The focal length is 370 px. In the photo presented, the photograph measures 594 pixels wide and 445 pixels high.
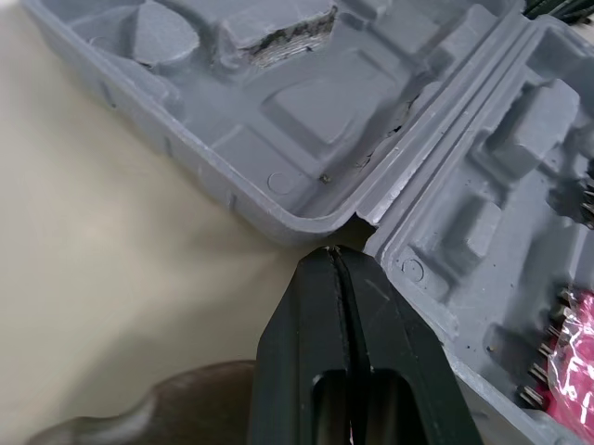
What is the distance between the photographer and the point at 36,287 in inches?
3.67

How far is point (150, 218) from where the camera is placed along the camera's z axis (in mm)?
108

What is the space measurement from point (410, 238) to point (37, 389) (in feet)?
0.336

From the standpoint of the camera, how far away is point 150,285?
100 millimetres

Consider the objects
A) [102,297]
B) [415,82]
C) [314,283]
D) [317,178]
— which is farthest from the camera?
[415,82]

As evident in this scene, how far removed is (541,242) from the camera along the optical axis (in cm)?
14.1

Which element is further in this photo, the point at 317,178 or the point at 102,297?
the point at 317,178

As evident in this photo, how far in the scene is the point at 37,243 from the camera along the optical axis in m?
0.098

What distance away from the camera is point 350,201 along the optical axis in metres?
0.099

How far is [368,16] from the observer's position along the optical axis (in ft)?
0.530

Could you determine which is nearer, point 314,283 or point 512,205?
point 314,283

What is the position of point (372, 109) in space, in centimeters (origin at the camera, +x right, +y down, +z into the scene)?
(2.8, -4.5, 14.3)

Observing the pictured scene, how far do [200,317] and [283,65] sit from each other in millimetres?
97

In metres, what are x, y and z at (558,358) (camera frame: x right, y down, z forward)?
(0.078, 0.041, 0.110)

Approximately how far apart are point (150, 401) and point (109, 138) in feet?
0.256

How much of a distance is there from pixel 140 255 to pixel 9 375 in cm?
3.9

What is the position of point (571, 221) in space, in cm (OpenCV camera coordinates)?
(10.9, -0.1, 14.6)

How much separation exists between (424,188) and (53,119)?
117mm

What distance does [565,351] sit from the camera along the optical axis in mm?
111

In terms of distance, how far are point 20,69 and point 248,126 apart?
0.073 m

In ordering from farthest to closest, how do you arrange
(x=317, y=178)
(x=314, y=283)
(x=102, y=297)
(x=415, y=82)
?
(x=415, y=82), (x=317, y=178), (x=102, y=297), (x=314, y=283)

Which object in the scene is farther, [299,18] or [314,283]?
[299,18]

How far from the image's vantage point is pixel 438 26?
0.170m
